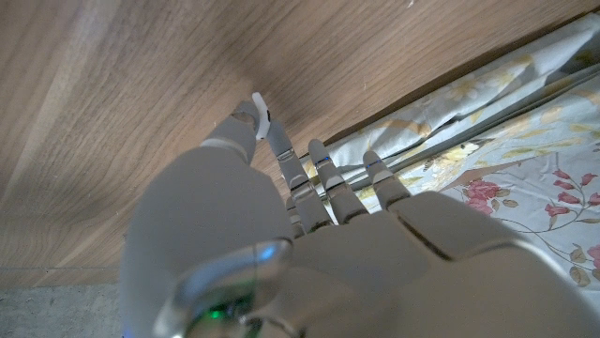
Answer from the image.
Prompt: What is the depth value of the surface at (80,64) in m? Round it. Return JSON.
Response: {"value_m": 0.14}

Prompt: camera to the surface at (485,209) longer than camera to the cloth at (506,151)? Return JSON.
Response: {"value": true}

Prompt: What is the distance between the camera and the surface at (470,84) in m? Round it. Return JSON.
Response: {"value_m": 0.18}

